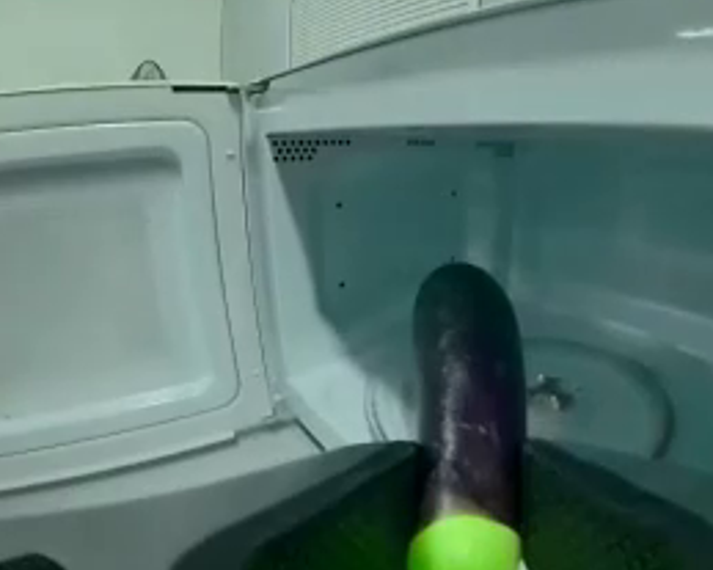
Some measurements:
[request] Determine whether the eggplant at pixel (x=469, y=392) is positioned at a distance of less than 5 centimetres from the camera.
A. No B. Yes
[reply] A
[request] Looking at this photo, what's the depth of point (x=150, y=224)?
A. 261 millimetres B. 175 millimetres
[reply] A
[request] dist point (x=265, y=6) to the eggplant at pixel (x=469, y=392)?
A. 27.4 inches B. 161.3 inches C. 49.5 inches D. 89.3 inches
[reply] D
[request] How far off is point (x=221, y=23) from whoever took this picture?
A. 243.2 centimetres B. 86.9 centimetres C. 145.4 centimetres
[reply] A
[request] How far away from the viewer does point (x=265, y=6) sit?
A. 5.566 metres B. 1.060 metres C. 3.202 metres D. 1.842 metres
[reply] D
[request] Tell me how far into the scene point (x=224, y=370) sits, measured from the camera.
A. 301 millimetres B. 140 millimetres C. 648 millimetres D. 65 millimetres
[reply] A
